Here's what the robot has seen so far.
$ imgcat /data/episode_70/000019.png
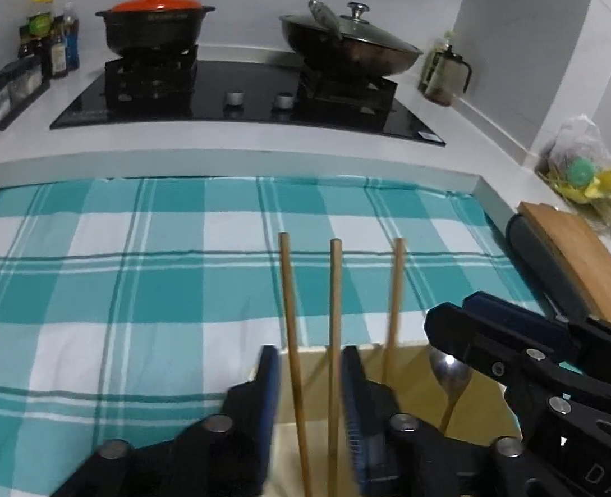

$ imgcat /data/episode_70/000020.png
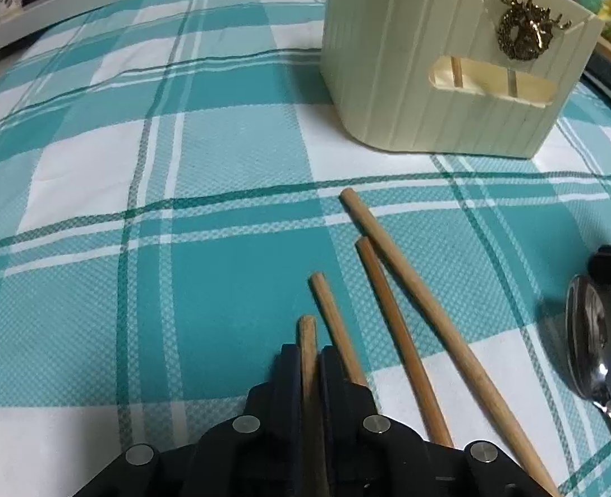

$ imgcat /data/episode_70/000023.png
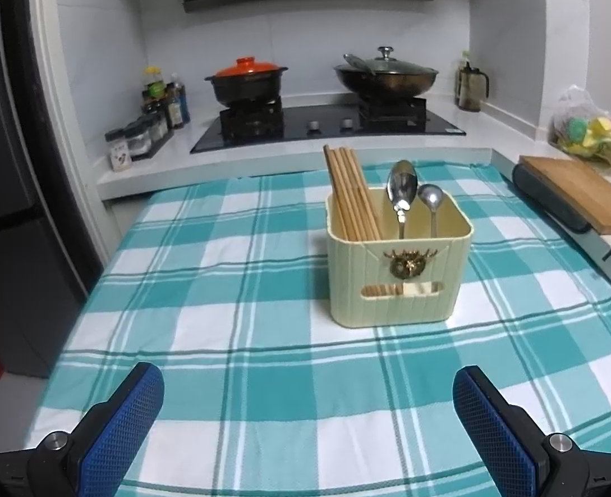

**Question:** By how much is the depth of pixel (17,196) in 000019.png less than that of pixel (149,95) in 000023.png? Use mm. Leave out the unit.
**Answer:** 631

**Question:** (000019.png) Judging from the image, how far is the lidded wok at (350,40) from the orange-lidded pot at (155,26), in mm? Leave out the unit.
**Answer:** 359

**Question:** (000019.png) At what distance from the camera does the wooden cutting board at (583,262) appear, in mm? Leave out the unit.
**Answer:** 414

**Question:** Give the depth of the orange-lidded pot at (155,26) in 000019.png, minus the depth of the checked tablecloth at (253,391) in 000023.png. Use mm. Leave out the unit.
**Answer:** 160

